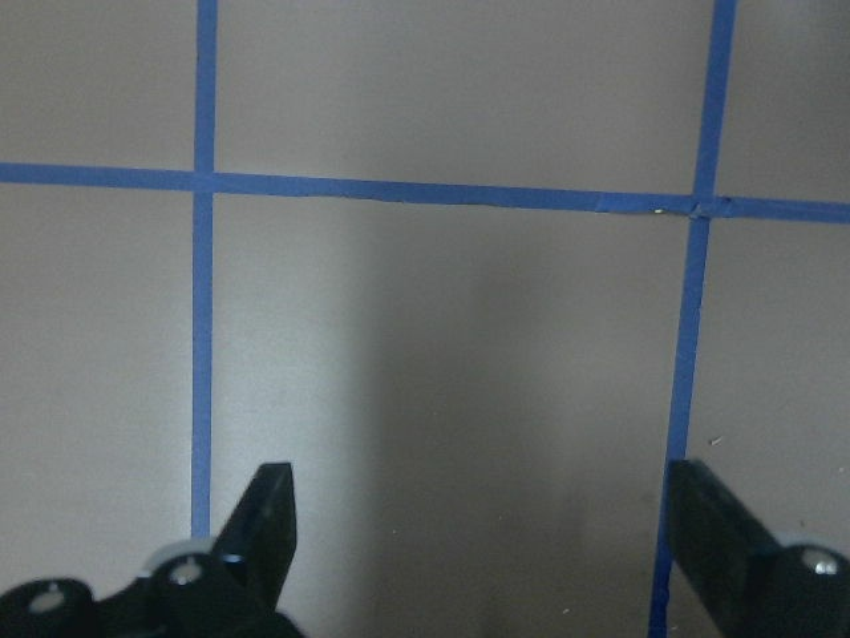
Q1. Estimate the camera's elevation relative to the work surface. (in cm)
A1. about 30.8 centimeters

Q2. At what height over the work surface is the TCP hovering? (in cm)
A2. about 15.4 centimeters

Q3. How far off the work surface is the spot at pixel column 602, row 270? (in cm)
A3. about 0.0 centimeters

